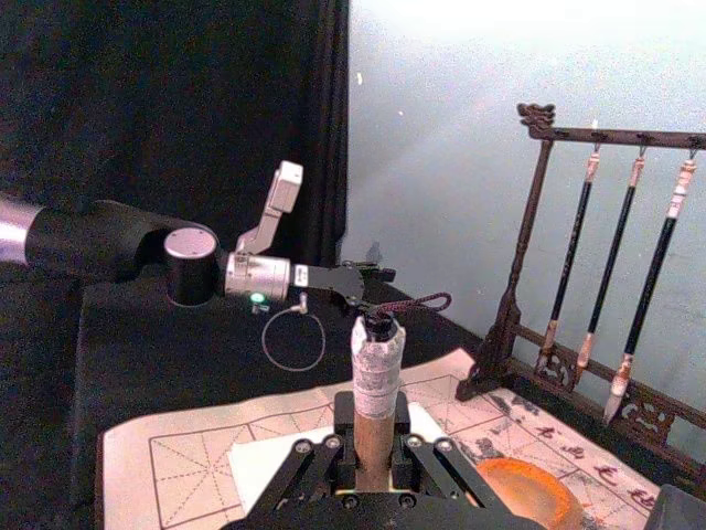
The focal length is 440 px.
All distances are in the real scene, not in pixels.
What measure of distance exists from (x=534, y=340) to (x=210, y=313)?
1.742 ft

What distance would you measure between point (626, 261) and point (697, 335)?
11.2 cm

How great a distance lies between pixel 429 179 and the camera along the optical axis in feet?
2.831

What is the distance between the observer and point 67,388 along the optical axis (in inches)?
36.12

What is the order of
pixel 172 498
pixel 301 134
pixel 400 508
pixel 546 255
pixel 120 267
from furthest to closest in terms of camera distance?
pixel 301 134 → pixel 546 255 → pixel 120 267 → pixel 172 498 → pixel 400 508

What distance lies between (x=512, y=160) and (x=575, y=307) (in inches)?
9.69

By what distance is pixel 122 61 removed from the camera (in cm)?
83.9

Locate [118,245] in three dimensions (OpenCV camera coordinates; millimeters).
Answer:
(-268, -23, 499)

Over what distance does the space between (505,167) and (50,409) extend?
40.22 inches

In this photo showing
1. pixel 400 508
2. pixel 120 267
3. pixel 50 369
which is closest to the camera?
pixel 400 508

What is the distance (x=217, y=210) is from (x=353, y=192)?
1.113ft

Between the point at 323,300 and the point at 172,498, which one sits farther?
the point at 323,300

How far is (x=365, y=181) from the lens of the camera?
1.067 meters

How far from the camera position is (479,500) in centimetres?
11.4

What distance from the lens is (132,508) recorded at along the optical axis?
14.15 inches

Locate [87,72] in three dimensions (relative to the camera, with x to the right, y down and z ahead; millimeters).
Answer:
(-495, -364, 810)

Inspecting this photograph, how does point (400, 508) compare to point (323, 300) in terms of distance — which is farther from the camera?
point (323, 300)

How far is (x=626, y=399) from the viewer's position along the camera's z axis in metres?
0.437

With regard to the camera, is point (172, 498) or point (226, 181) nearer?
point (172, 498)

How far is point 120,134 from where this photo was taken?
2.851 ft

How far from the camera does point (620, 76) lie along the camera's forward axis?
0.538 meters

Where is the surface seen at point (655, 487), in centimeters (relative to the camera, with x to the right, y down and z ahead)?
(31.2, 22.7, 43.9)

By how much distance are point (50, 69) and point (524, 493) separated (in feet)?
3.201
